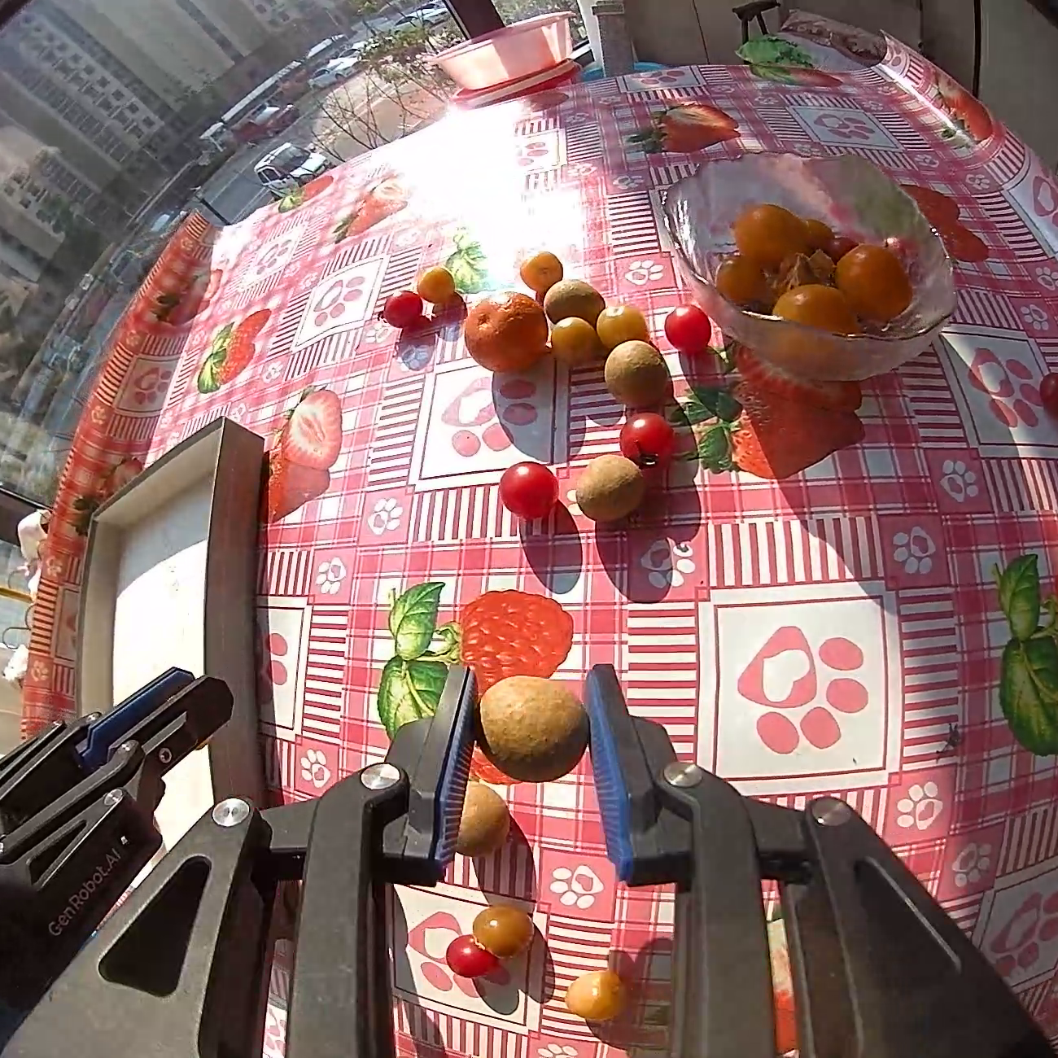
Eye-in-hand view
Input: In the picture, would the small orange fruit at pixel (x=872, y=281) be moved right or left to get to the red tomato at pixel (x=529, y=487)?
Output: left
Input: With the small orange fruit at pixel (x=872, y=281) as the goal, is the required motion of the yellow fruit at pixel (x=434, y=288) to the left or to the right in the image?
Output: right
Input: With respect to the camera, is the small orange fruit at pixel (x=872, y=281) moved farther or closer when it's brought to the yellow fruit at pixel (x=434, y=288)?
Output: farther
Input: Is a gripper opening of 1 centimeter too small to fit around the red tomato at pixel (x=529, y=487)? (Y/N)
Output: Y
